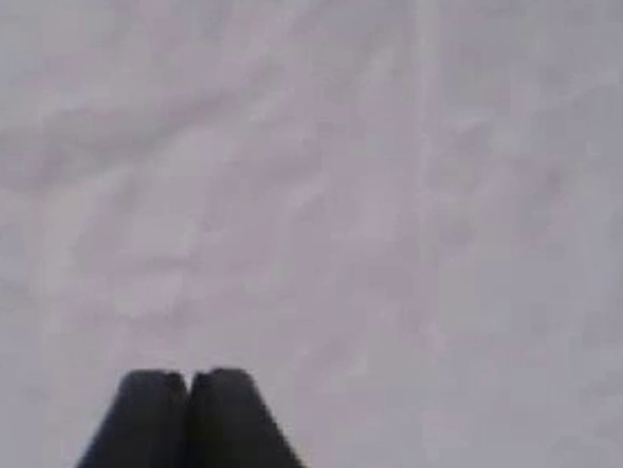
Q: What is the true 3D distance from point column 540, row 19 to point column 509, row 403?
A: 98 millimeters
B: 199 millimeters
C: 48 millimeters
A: A: 98 millimeters
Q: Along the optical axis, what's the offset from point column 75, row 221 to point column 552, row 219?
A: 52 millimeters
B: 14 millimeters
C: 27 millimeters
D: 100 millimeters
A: A: 52 millimeters
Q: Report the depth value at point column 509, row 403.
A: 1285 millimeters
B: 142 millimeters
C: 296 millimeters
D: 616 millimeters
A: C: 296 millimeters
